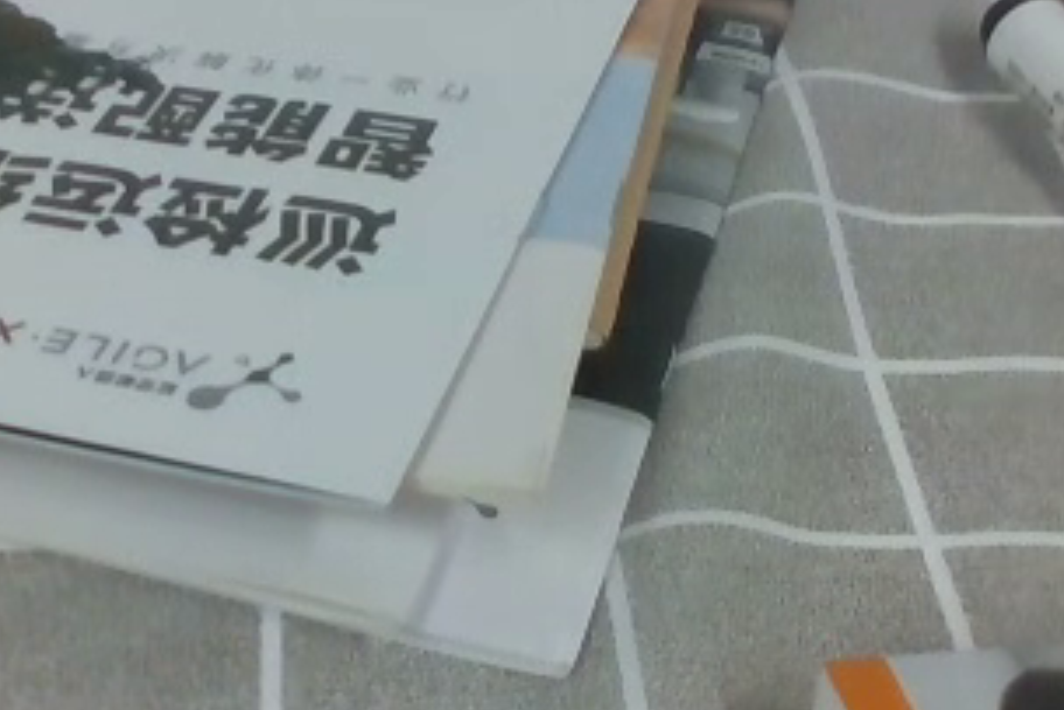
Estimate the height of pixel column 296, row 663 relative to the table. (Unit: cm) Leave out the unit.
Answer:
0.0
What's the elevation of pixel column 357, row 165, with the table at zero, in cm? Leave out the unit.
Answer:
1.8
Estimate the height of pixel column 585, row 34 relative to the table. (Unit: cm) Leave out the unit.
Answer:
1.7
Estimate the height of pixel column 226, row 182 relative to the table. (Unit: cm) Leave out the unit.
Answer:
1.6
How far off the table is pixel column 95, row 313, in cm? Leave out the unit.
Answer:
1.6
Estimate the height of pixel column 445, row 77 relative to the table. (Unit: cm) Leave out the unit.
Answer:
1.7
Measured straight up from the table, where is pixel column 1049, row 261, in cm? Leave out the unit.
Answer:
0.0
